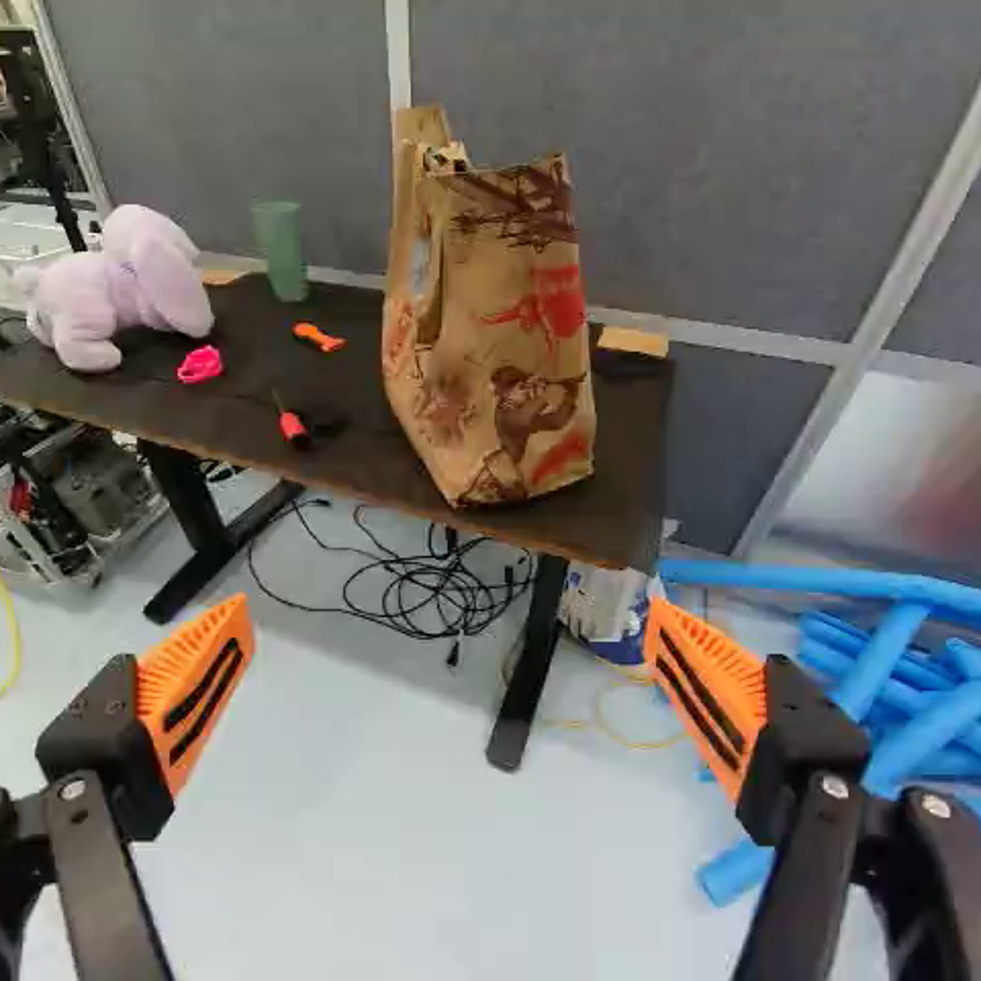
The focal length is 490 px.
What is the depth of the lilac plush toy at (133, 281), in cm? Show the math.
Actual span: about 27.6 cm
Opposite edges: (29, 318), (193, 260)
Apparent span = sqrt((193 - 29)^2 + (318 - 260)^2) = 174 px
Depth = focal length * actual span / apparent span = 490 * 27.6 / 174 = 77.7 cm
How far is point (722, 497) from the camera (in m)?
1.097
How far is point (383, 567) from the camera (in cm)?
132.1
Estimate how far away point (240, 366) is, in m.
0.792
